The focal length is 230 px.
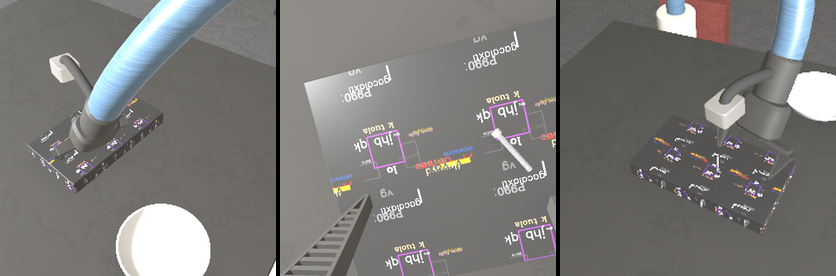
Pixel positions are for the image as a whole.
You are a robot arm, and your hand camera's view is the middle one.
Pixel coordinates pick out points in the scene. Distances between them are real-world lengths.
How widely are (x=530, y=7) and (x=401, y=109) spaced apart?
96 mm

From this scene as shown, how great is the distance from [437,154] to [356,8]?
0.103 m

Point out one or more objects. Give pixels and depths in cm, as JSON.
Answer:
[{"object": "box", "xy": [555, 108], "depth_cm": 10.4}, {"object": "bolt", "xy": [511, 149], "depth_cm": 10.7}]

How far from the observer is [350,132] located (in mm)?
126

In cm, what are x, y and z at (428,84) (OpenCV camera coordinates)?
(0.5, -2.7, 11.6)

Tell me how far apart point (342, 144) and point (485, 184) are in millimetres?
77

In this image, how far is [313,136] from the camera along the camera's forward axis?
0.159m

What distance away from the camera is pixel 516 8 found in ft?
0.421

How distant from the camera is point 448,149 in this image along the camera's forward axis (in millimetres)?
116

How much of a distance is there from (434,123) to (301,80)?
0.095 m

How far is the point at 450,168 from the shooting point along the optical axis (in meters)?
0.117

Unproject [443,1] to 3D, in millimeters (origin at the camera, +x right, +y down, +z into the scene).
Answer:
(16, -81, 136)

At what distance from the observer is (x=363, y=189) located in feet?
0.416

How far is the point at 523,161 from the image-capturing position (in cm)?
10.6

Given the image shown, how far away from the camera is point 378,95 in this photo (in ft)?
0.398
